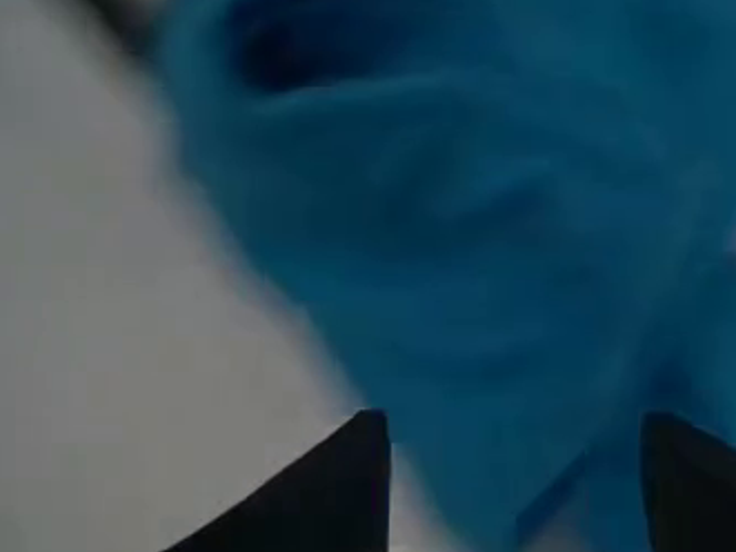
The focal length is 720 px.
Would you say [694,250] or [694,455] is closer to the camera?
[694,455]

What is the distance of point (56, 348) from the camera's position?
255 mm

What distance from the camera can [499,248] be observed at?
0.592 feet

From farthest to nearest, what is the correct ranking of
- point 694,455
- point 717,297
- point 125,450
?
point 125,450, point 717,297, point 694,455

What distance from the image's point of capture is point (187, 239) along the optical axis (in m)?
0.247

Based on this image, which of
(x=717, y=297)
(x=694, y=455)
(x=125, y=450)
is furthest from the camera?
(x=125, y=450)

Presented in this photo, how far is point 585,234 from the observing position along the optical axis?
17.4cm

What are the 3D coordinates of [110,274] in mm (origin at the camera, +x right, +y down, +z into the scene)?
(-86, 0, 255)

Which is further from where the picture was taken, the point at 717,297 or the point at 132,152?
the point at 132,152

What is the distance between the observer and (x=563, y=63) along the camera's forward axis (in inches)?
7.48

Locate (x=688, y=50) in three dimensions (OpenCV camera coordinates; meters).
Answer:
(0.085, -0.060, 0.185)

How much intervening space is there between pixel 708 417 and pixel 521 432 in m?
0.044

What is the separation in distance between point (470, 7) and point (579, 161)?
58mm

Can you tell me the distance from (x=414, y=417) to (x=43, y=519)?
132mm

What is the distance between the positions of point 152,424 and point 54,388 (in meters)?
0.043

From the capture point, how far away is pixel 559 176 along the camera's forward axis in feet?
0.581

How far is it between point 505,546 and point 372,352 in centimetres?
5.9

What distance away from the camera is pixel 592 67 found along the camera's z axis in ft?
0.616

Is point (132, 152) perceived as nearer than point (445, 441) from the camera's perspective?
No

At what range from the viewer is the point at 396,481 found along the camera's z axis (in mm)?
191

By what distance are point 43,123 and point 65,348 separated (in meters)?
0.093

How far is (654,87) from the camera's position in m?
0.184

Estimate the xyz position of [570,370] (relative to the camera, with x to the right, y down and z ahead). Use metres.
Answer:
(0.050, 0.023, 0.172)
